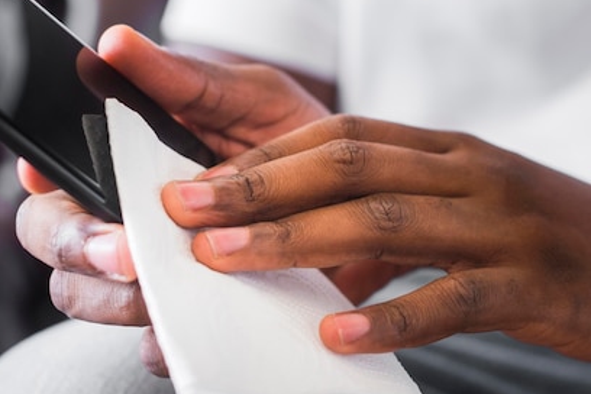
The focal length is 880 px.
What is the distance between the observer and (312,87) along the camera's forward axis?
27.1 inches

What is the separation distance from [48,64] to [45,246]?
77 mm

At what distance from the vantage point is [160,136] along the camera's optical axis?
391 mm

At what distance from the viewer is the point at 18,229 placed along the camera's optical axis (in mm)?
401

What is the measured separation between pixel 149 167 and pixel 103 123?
0.09 feet

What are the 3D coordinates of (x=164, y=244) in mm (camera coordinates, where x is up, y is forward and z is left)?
(-17, 315, 47)

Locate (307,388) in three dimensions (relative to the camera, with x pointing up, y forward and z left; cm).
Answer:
(-7, 30, 0)

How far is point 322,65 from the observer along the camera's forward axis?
26.6 inches

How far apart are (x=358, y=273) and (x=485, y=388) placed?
107 mm

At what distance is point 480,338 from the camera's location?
0.55m

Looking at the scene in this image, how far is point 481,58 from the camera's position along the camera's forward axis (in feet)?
2.11

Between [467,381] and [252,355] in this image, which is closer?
[252,355]

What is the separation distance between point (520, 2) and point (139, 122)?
0.37 metres

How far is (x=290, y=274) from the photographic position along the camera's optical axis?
366 millimetres

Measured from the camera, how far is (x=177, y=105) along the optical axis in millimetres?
436

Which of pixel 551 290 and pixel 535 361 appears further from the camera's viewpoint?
pixel 535 361

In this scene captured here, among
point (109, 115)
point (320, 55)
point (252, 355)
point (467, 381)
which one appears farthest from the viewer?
point (320, 55)

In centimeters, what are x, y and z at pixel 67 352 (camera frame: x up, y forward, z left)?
(-9, 49, 13)

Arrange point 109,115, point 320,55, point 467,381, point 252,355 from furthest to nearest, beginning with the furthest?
1. point 320,55
2. point 467,381
3. point 109,115
4. point 252,355

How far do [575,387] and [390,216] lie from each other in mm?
241

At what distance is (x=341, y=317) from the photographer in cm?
33

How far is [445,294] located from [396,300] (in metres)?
0.02

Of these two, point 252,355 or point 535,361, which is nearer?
point 252,355
